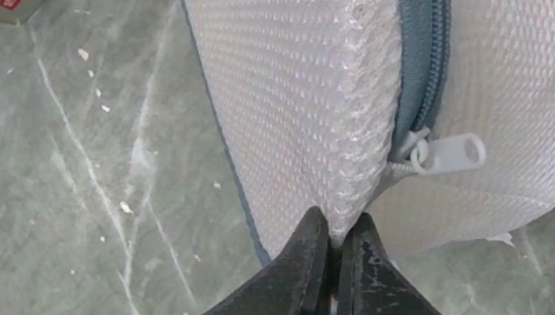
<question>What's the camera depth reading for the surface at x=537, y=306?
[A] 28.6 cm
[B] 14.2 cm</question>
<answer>[A]</answer>
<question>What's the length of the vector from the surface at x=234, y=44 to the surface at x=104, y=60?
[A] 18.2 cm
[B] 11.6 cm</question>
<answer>[A]</answer>
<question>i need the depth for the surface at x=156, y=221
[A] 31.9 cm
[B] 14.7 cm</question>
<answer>[A]</answer>
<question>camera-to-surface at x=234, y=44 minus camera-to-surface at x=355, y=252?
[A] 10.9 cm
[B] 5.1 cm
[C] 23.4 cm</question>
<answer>[B]</answer>
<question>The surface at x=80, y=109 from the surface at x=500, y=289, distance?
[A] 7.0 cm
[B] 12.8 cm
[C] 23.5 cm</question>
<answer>[C]</answer>
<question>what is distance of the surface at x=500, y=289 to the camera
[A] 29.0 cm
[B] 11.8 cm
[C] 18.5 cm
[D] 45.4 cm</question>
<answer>[A]</answer>
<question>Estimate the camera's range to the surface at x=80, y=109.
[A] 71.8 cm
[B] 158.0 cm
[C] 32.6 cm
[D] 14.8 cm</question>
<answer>[C]</answer>
